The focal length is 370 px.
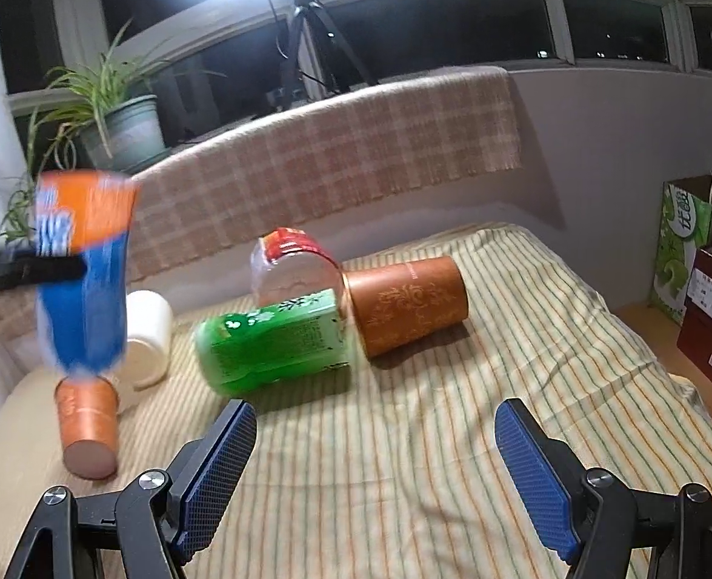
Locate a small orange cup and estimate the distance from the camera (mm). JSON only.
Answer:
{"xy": [88, 425], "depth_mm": 233}

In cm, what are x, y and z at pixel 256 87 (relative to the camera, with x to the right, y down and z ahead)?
(-32.5, -64.4, 103.7)

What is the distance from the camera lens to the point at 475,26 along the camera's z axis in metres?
0.97

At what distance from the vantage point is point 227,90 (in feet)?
3.39

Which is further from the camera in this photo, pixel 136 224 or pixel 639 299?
pixel 639 299

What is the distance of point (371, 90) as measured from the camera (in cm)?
38.6

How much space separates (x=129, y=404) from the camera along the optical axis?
0.32 metres

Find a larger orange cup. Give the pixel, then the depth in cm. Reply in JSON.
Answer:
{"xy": [411, 304], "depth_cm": 25.8}

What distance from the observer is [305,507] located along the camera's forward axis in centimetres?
19.4

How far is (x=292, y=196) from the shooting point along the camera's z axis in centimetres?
42.3

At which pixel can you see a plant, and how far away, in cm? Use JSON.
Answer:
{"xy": [111, 113], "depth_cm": 42.5}

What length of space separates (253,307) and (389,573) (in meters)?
0.33

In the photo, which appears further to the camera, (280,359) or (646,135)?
(646,135)

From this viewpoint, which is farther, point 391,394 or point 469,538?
point 391,394

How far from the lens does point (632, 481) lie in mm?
137

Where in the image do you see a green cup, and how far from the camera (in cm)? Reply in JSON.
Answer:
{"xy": [274, 341], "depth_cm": 26.9}

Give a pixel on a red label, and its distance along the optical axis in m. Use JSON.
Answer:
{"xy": [286, 242], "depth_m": 0.335}

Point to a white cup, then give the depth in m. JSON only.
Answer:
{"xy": [147, 338], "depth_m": 0.323}

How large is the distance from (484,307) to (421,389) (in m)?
0.10

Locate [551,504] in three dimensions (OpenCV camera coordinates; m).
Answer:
(0.044, 0.049, 0.066)

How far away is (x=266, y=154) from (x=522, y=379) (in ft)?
1.14

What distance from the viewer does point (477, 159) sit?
1.357ft

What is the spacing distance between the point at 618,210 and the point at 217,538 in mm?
646
